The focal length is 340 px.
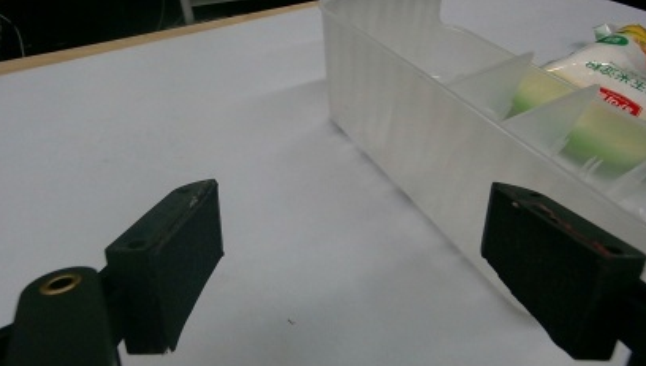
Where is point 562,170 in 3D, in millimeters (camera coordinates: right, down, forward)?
(89, -5, 127)

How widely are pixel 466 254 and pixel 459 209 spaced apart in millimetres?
30

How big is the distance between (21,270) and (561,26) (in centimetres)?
58.8

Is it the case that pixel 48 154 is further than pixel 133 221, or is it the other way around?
pixel 48 154

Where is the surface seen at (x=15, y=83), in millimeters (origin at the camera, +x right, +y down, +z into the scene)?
(-291, -94, 318)

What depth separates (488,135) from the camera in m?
0.151

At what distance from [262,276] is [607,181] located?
0.240 metres

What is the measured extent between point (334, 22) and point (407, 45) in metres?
0.102

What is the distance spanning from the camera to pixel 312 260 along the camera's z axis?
0.666 feet

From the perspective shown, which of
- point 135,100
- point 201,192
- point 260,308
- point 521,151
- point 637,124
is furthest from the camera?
point 135,100

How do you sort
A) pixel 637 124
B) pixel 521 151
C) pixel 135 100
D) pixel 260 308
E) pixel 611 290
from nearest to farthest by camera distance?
1. pixel 611 290
2. pixel 521 151
3. pixel 260 308
4. pixel 637 124
5. pixel 135 100

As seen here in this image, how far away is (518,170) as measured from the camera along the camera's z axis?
0.473 ft

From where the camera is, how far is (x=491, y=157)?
0.154m

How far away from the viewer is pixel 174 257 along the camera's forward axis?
0.070 metres

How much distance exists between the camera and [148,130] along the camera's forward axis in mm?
278

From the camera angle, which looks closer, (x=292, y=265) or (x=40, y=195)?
(x=292, y=265)

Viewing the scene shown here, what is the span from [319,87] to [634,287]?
0.952 ft

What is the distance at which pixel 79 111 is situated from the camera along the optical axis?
0.960ft

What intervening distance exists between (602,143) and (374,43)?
172mm

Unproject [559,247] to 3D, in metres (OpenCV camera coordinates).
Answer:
(0.051, 0.014, 0.074)

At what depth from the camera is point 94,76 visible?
33.1 cm

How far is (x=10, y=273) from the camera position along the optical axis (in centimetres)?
19.2

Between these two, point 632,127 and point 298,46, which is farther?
point 298,46
